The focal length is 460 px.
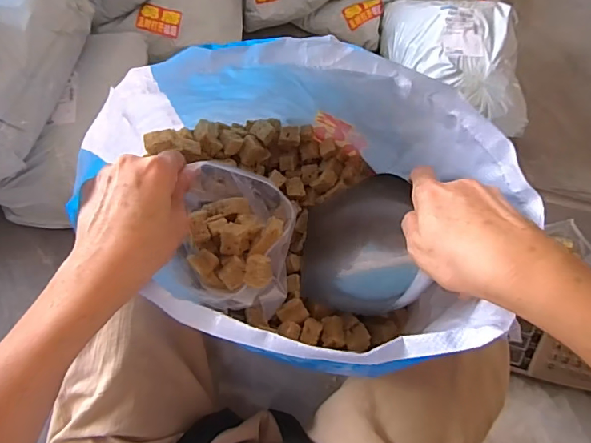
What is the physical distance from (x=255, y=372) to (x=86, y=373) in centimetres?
44.4

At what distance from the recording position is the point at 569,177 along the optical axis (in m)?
1.140

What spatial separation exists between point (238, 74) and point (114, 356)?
0.296 m

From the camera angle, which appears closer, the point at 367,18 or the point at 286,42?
the point at 286,42

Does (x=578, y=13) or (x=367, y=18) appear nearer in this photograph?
(x=367, y=18)

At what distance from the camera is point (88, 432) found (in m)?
0.422

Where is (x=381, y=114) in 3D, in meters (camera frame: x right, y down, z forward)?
(0.073, -0.094, 0.428)

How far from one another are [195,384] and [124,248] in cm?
26.9

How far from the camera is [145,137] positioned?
43.5 cm

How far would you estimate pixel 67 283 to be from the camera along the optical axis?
289 mm

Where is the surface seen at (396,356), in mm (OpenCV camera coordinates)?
(65, 91, 315)

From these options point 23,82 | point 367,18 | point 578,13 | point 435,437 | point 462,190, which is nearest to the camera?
point 462,190

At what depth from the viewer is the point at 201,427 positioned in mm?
498

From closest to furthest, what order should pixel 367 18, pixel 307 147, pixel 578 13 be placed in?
pixel 307 147 < pixel 367 18 < pixel 578 13

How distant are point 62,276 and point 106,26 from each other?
783 mm

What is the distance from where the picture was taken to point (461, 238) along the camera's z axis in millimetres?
302

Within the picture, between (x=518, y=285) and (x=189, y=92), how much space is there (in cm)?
28.1

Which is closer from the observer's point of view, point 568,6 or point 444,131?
point 444,131

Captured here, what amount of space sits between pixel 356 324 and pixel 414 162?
16.1 cm

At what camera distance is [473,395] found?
0.468m

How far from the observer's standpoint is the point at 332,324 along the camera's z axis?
0.439 metres

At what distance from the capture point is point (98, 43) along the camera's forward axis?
85.5 cm

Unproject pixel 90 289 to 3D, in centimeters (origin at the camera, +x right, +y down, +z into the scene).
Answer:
(-13.6, 4.5, 28.6)
